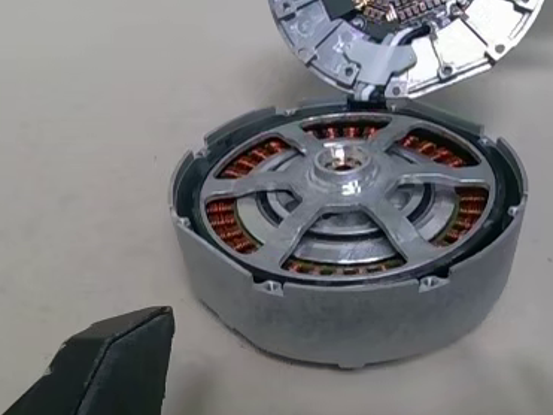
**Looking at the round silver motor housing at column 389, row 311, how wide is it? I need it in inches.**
roughly 3.2 inches

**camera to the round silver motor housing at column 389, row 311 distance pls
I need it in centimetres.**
roughly 12.9 centimetres

